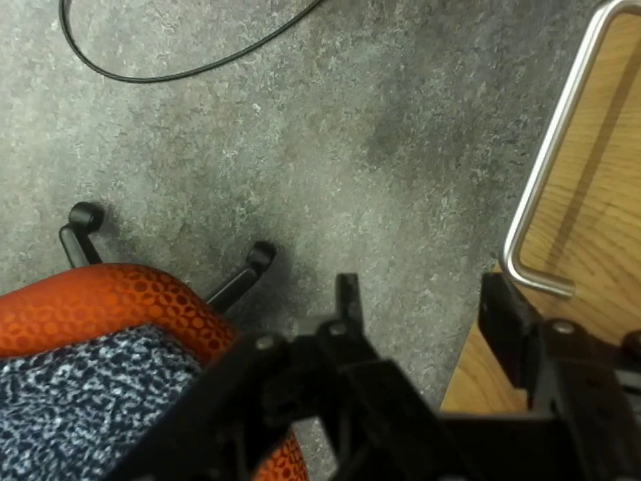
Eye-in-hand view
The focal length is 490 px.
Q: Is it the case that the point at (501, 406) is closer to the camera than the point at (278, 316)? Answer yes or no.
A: Yes.
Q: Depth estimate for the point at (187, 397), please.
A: Approx. 3.9 inches.
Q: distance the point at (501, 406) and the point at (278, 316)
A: Approx. 32.7 inches.
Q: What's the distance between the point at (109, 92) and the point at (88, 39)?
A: Approx. 3.9 inches.
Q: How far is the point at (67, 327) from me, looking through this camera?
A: Approx. 18.2 inches.
